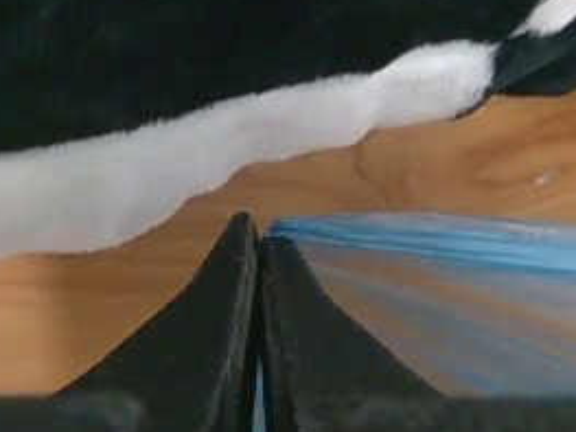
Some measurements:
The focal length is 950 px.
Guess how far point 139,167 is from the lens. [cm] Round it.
Point 139,167 sits 20 cm from the camera.

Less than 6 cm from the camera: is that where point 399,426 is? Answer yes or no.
yes

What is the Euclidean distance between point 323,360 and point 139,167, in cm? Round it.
The actual distance between point 323,360 and point 139,167 is close to 11 cm.

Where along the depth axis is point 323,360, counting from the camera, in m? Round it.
From the viewpoint of this photo, point 323,360 is 0.09 m away.

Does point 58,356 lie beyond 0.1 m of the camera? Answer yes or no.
yes

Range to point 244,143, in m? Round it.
The distance between the lens and point 244,143 is 0.21 m.

